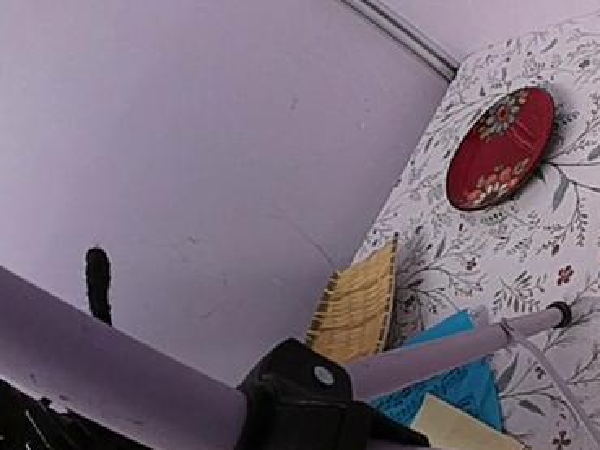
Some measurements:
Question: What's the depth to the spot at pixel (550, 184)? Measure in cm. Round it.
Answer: approx. 48 centimeters

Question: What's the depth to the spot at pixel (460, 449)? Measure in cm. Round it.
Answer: approx. 39 centimeters

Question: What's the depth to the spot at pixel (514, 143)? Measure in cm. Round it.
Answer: approx. 55 centimeters

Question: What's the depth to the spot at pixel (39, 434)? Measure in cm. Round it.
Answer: approx. 13 centimeters

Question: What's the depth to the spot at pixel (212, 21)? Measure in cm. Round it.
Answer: approx. 76 centimeters

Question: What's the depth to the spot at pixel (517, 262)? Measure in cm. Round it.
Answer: approx. 46 centimeters

